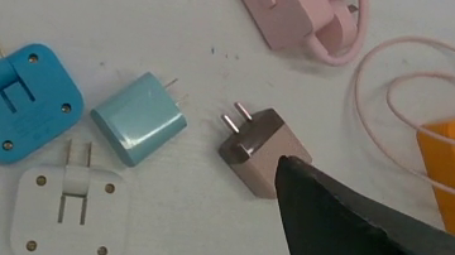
Reading the picture like a line of English text, which of the teal plug at (139, 119) or the blue plug at (18, 104) would you reach last? The teal plug
Sweeping your eyes across this photo in one direction, from which side, right or left, should you start so that the teal plug at (139, 119) is seen before the blue plug at (18, 104)? Right
